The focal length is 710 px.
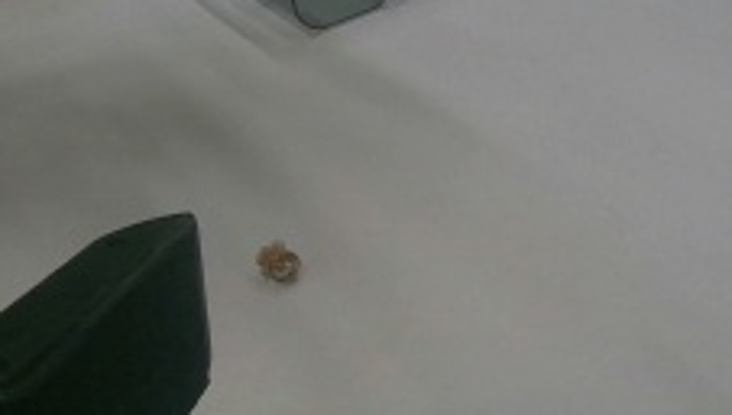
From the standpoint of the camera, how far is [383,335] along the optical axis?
0.696 ft

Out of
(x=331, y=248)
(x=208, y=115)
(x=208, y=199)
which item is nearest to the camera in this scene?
(x=331, y=248)

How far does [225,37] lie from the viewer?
0.387m

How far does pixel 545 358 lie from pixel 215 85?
0.722 ft

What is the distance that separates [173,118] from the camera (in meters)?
0.327

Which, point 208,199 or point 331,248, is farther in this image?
point 208,199

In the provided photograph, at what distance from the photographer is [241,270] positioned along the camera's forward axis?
0.244 m

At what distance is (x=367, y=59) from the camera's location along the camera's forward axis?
34.8 cm

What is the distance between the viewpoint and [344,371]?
0.669ft

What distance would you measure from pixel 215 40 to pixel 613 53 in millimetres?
208

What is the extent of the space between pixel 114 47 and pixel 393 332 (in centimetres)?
26.5

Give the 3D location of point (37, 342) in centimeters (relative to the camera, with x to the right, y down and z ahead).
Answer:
(-2.8, 1.2, 6.4)

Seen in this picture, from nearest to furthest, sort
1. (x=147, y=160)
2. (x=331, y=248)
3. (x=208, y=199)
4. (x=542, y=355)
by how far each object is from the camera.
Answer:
1. (x=542, y=355)
2. (x=331, y=248)
3. (x=208, y=199)
4. (x=147, y=160)

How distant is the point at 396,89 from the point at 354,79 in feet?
0.078

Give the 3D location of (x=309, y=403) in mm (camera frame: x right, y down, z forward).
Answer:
(-15, 54, 197)

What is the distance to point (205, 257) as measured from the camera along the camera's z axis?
0.252 metres

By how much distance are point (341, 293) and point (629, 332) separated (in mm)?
90

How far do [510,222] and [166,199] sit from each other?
0.133 metres

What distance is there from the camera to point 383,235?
24.6cm

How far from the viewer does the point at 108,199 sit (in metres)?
0.286

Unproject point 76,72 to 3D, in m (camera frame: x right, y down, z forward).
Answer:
(-0.147, -0.069, 0.375)

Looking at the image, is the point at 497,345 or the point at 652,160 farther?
the point at 652,160

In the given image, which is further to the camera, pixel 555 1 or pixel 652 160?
pixel 555 1
